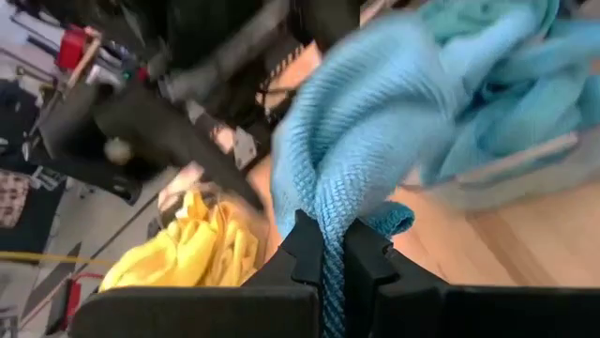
Query: Tell me the distance from the viewpoint to pixel 58,114. Report lengths in m. Reply in plain English.
Result: The depth is 0.135 m.
Query: which one is more distant pixel 248,263 or pixel 233,175
Reply in plain English.
Result: It would be pixel 248,263.
Query: Estimate depth: pixel 132,127. Report lengths in m. Reply in plain English.
Result: About 0.134 m.
Query: Camera-to-pixel 240,149 range, in m? Reply in plain English.
Result: Its depth is about 0.566 m.
Query: How far is pixel 58,114 away from pixel 132,127, in m? Reply in plain English.
Result: Approximately 0.035 m.
Query: Report the depth value at pixel 154,115. Report lengths in m. Reply in plain English.
Result: It's roughly 0.134 m from the lens.
Query: What is the distance between the camera and pixel 53,196, in m? Reply in plain English.
Result: It's roughly 4.404 m from the lens.
Query: how far is it pixel 154,115 to pixel 53,196
Report lengths in m. Reply in plain English.
Result: Somewhere around 5.583 m.
